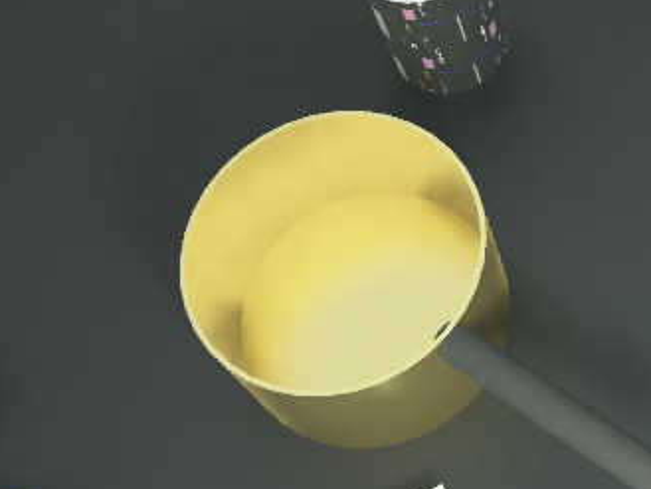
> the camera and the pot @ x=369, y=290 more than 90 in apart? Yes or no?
No.
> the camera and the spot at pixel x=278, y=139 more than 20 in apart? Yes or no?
Yes.
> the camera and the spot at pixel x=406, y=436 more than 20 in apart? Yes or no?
Yes.
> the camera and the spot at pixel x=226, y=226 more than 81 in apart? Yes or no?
No.
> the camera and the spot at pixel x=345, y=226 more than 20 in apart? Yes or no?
Yes.
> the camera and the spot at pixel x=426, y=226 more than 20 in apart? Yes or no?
Yes.
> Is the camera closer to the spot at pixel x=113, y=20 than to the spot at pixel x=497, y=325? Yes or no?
No.
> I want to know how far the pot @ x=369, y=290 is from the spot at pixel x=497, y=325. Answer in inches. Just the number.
3.7
